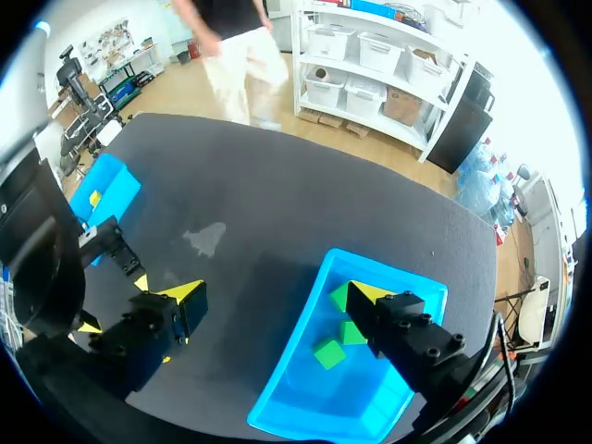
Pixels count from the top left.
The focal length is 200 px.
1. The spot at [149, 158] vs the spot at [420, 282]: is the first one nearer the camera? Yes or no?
no
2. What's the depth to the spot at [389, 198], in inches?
11.8
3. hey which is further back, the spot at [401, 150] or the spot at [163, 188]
spot at [401, 150]
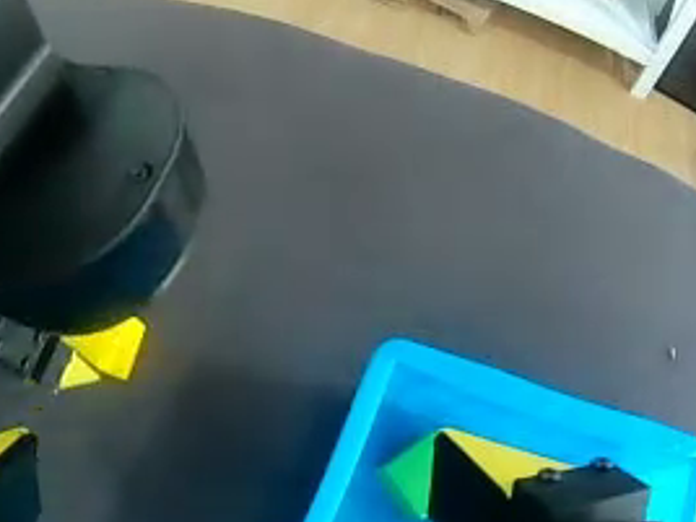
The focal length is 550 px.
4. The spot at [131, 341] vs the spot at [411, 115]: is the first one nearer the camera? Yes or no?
yes
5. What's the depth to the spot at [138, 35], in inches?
14.0
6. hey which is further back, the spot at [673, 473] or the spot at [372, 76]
spot at [372, 76]
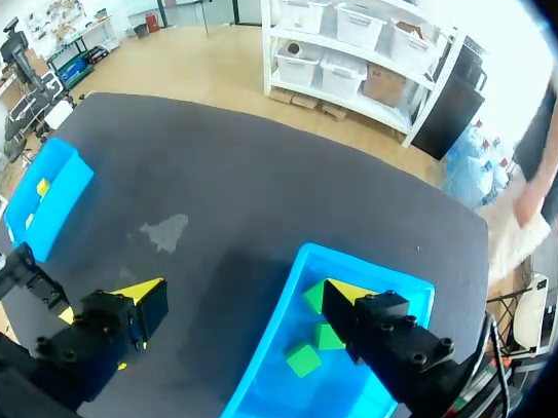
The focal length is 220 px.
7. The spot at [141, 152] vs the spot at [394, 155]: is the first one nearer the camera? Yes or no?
yes
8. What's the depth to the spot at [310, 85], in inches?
51.5
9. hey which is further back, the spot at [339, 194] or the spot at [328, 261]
spot at [339, 194]
